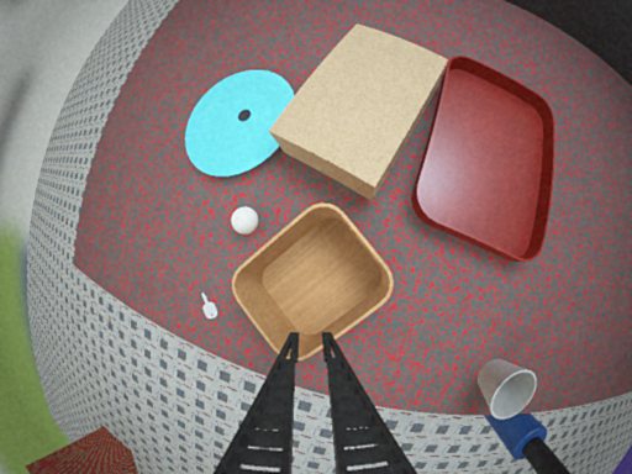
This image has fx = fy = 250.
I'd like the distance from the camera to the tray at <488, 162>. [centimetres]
31.0 cm
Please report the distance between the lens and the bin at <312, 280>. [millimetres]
346 mm
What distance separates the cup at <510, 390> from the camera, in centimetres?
24.9 cm
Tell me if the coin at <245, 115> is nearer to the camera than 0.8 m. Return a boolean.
true
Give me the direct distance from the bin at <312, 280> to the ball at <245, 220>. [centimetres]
12.7 cm
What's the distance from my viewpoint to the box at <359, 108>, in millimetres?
277 mm
